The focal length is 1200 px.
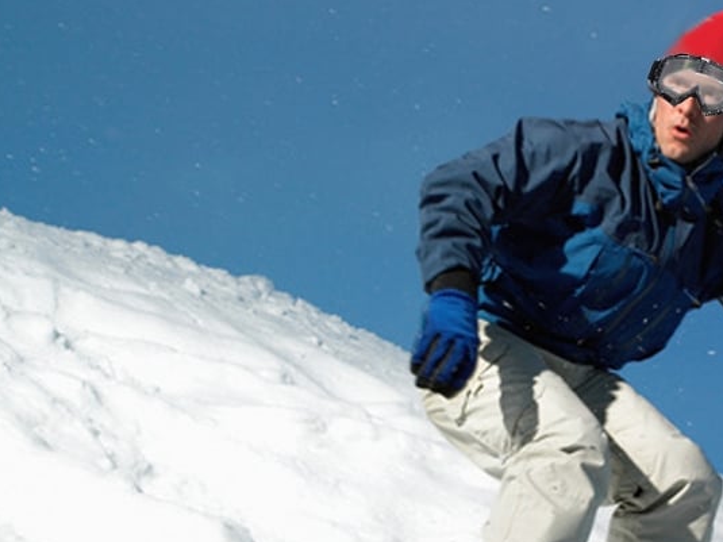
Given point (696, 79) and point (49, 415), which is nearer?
point (696, 79)

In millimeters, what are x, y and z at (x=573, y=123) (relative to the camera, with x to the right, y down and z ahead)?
(644, -449, 3622)

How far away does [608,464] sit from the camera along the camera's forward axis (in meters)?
3.28

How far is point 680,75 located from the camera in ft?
12.2

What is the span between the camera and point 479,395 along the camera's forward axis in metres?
3.42

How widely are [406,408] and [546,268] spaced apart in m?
3.07

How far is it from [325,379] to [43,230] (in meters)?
3.55

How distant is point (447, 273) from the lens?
3.12 metres

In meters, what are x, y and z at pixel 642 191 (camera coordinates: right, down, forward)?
(0.85, -0.25, 3.60)

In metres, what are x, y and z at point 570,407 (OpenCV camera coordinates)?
(0.58, 0.38, 3.29)

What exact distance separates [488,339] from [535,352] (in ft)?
0.54

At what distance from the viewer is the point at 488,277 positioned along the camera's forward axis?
12.1ft

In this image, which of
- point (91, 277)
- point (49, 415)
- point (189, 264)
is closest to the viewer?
point (49, 415)

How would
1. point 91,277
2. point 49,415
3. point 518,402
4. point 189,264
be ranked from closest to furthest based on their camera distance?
point 518,402, point 49,415, point 91,277, point 189,264

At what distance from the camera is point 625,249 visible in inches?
139

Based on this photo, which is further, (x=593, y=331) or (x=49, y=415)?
(x=49, y=415)

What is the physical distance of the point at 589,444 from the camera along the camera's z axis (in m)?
3.18

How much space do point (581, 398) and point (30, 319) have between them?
3.65 m

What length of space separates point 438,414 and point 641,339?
71 centimetres

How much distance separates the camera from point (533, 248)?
3.61 meters

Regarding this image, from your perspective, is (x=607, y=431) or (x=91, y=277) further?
(x=91, y=277)

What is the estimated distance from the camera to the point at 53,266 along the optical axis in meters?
7.79

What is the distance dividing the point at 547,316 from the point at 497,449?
19.5 inches
